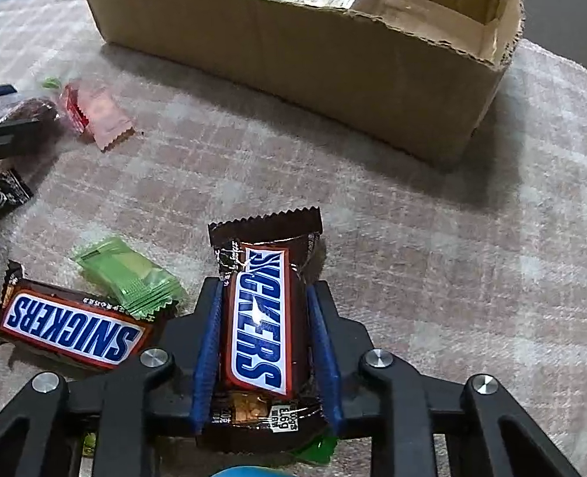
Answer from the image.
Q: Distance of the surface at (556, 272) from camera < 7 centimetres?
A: no
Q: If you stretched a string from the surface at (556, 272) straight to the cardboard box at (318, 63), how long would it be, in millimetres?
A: 145 millimetres
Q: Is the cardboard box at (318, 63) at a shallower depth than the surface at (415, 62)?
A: no
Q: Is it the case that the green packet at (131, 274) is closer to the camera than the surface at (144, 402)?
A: no
